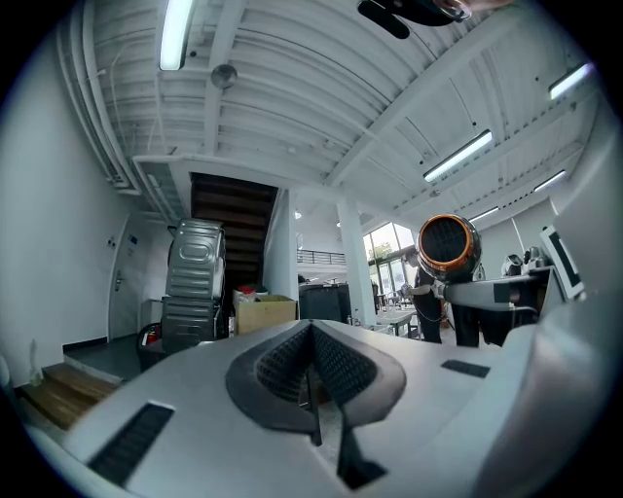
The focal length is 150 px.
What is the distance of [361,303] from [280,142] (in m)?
2.300

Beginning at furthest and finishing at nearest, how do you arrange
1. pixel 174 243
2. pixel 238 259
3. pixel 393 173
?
pixel 238 259 > pixel 393 173 > pixel 174 243

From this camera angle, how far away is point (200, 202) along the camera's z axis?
1.895 m

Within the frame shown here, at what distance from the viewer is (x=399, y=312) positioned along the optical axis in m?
2.081

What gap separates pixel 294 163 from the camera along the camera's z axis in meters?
1.946

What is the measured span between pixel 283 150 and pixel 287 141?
0.461 ft

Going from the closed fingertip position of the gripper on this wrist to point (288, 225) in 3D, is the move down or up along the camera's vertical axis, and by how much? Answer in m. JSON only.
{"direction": "up", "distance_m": 0.369}

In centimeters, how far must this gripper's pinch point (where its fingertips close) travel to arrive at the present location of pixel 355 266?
195.5

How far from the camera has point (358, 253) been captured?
2.002 m

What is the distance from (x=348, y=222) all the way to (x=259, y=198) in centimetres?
148.5

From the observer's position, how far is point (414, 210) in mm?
2986

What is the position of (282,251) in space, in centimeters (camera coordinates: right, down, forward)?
(-40.1, 3.5, 204.0)

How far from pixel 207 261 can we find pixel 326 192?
73.41 inches

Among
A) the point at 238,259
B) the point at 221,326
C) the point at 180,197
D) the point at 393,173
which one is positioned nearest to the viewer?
the point at 221,326

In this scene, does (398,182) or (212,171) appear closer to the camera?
(212,171)

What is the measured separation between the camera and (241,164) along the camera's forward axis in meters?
1.569

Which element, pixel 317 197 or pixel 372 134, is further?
pixel 317 197

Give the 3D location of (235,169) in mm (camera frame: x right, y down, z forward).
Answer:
(-962, -1004, 1607)

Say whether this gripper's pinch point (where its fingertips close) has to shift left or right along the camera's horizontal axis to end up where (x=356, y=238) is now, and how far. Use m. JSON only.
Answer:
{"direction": "right", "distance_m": 0.654}

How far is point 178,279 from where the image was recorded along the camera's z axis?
3.743 ft

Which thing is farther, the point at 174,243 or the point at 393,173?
the point at 393,173

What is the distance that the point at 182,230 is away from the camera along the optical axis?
1.278 meters

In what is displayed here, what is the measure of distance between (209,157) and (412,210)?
3844mm

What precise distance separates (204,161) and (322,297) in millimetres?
2279

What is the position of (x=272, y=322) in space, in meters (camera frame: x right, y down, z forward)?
(-0.350, 0.658, 1.212)

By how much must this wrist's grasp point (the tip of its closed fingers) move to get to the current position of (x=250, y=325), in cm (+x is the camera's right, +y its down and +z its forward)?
(-52.8, 60.4, 101.9)

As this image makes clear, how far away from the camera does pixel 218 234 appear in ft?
4.816
